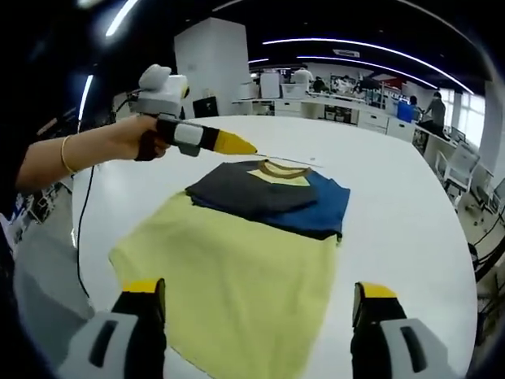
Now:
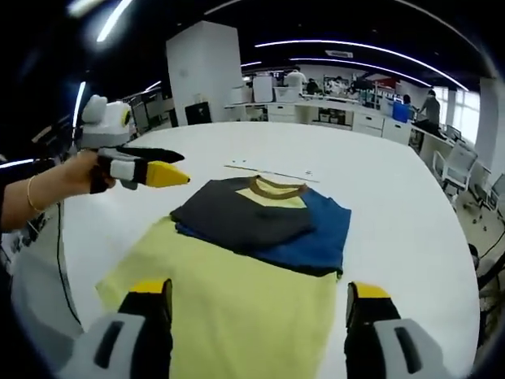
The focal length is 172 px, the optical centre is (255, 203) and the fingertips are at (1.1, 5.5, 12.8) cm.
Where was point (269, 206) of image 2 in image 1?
[276, 183]
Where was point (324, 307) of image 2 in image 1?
[325, 266]
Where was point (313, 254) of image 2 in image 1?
[316, 221]
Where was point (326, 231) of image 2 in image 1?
[327, 204]
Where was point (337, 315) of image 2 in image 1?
[337, 274]
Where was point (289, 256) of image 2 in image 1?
[295, 222]
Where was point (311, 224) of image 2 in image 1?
[315, 198]
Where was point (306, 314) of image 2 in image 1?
[309, 270]
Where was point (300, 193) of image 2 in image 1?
[305, 174]
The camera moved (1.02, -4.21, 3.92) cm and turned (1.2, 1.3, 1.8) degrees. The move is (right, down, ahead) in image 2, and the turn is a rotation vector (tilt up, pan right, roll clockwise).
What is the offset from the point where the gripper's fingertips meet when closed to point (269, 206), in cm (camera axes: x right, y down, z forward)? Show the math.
Match in image 1: (276, 183)
Lens distortion: small
With the camera's turn undone = (276, 183) rotated by (-1.2, -1.3, -1.8) degrees = (271, 186)
Shift in y = 186 - 206 = -20 px
Pixels from centre = 186 - 203 = -17 px
Depth = (focal length * move down - pixels from centre * move ahead) / shift = (172 * (-4.21) - (-17) * 3.92) / (-20) = (-724.12 - (-66.64)) / (-20) = -657.48 / (-20) = 32.9 cm
Right of the camera ≈ 2.8 cm
Down from the camera ≈ 0.7 cm
From the fingertips = (right, down, depth) - fingertips = (2.8, 0.7, 32.9) - (1.1, 5.5, 12.8) = (1.7, -4.8, 20.1) cm
Between the fingers? no
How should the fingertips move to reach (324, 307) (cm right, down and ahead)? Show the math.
Match in image 1: (325, 266)
Lens distortion: too large to triangulate
Estimated depth ≈ 16.9 cm
Right of the camera ≈ 8.3 cm
Down from the camera ≈ 12.7 cm
From the fingertips = (right, down, depth) - fingertips = (8.3, 12.7, 16.9) - (1.1, 5.5, 12.8) = (7.2, 7.2, 4.1) cm
Between the fingers? no
